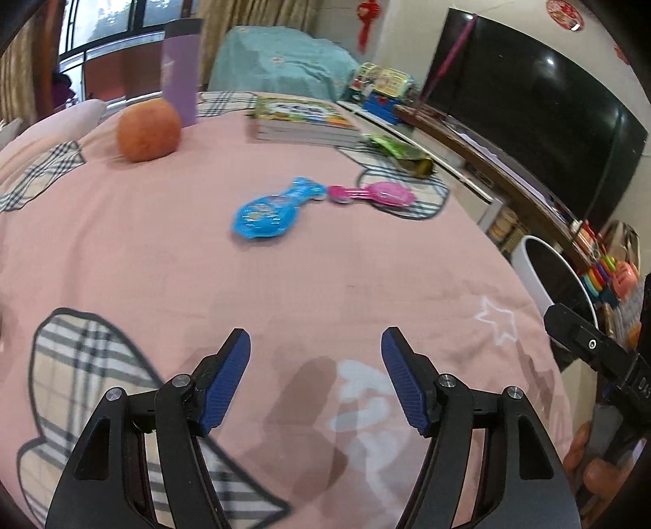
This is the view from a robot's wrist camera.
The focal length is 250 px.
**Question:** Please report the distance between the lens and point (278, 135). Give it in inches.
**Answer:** ~13 inches

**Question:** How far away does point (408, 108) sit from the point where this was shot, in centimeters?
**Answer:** ~108 centimeters

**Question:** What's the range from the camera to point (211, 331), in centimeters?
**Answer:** ~14 centimeters

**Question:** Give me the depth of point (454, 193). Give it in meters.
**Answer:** ~1.02 meters

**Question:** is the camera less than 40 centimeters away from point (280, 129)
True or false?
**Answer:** true

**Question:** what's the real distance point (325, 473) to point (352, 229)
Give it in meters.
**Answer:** ~0.19 meters

